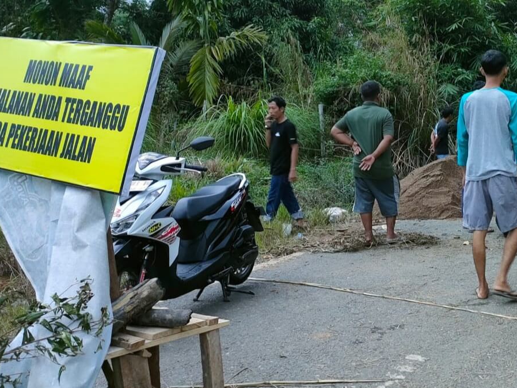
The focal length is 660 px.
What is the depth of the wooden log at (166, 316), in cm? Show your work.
Edges: (133, 319), (188, 322)
Actual size ≈ 25.6 cm
Size in pixels = √((188 - 133)² + (322 - 319)²) = 55 px
Distance from the camera = focal length × actual size / size in pixels = 660 × 25.6 / 55 = 307.2 cm
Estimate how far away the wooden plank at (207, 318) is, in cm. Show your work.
Edges: (192, 317), (218, 321)
Actual size ≈ 13.1 cm
Size in pixels = √((218 - 192)² + (321 - 317)²) = 26 px
Distance from the camera = focal length × actual size / size in pixels = 660 × 13.1 / 26 = 332.5 cm
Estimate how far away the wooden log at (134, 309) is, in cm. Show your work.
Edges: (112, 326), (164, 288)
Actual size ≈ 28.8 cm
Size in pixels = √((164 - 112)² + (326 - 288)²) = 64 px
Distance from the camera = focal length × actual size / size in pixels = 660 × 28.8 / 64 = 297.0 cm
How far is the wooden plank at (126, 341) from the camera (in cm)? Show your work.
Edges: (112, 337), (144, 345)
Actual size ≈ 14.0 cm
Size in pixels = √((144 - 112)² + (345 - 337)²) = 33 px
Distance from the camera = focal length × actual size / size in pixels = 660 × 14.0 / 33 = 280.0 cm
